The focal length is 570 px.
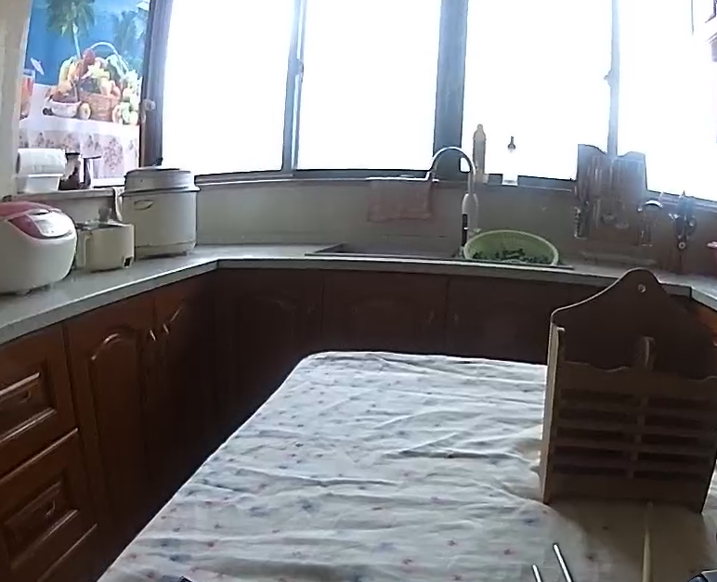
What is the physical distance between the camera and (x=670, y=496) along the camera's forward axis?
385mm

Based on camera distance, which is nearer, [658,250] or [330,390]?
[330,390]

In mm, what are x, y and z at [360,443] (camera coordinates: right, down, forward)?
(1, 140, 520)

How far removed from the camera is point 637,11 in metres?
2.038

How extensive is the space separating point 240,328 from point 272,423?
1215mm

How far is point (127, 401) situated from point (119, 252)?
1.525 feet

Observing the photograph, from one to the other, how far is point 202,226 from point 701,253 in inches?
77.16

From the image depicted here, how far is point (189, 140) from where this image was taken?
2.517 m

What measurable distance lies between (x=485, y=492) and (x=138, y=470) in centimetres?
116.0

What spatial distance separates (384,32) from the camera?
2.288 m

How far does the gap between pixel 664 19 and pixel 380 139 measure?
133.5 cm

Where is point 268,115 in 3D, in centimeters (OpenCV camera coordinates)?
(-40.2, -77.7, 242.6)

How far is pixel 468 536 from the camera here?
36.2cm

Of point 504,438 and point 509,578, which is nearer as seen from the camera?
point 509,578

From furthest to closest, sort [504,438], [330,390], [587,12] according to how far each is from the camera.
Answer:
[587,12] > [330,390] > [504,438]

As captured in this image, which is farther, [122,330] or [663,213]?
[663,213]

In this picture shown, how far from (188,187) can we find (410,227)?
0.823 metres

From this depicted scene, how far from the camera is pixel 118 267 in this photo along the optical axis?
1552 millimetres

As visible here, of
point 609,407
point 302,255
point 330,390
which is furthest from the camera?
point 302,255

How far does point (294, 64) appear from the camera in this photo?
236.0 cm

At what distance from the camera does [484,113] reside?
7.345ft

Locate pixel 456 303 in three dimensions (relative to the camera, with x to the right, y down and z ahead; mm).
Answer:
(274, 34, 1604)

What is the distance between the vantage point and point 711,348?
1.321 ft
